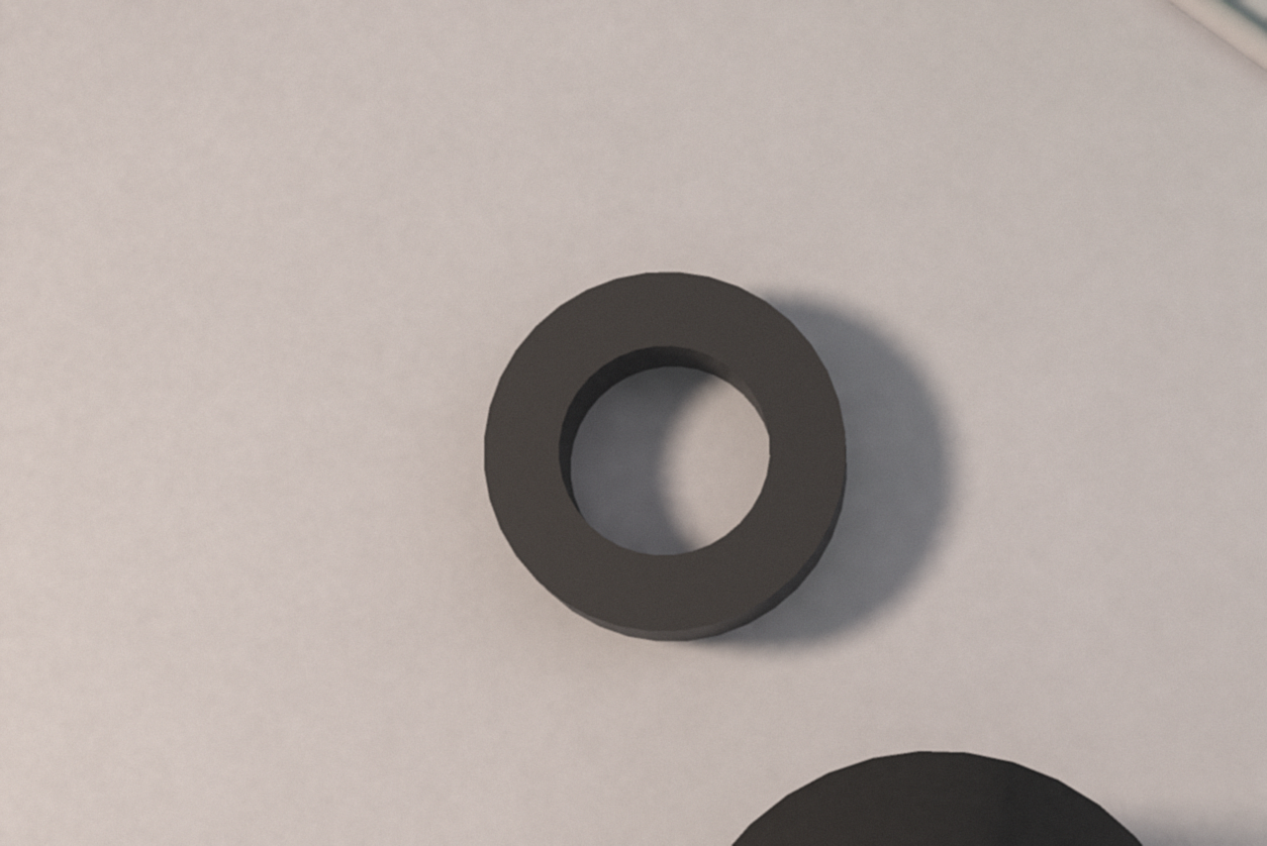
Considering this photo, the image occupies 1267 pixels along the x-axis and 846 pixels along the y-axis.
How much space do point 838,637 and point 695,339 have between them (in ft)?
0.171

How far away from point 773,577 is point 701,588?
1.1 centimetres

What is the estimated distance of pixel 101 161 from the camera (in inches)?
20.15

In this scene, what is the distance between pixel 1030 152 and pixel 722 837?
0.118 meters

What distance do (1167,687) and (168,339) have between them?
0.167 m

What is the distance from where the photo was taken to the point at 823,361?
498 mm

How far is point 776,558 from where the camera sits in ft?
1.558

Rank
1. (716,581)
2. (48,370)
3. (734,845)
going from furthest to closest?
1. (48,370)
2. (716,581)
3. (734,845)

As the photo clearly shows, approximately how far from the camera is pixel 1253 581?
1.600 ft

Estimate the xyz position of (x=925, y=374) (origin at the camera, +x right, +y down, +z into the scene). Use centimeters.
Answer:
(4.6, -0.8, 49.6)

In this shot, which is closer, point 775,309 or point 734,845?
point 734,845

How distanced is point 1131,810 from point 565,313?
115 millimetres

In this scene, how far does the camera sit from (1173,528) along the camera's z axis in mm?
490

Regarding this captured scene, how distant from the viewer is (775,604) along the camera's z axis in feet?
1.604

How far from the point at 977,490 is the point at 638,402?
5.5cm

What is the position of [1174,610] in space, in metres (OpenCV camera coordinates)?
(0.083, 0.029, 0.488)

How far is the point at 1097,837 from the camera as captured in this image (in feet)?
1.110

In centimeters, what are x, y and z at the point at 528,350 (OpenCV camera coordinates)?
(-1.6, -1.1, 48.2)

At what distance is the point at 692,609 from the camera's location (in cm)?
47.5

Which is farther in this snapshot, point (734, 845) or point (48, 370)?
point (48, 370)

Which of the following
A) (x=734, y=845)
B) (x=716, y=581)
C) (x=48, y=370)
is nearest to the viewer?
(x=734, y=845)

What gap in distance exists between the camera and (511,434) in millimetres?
481
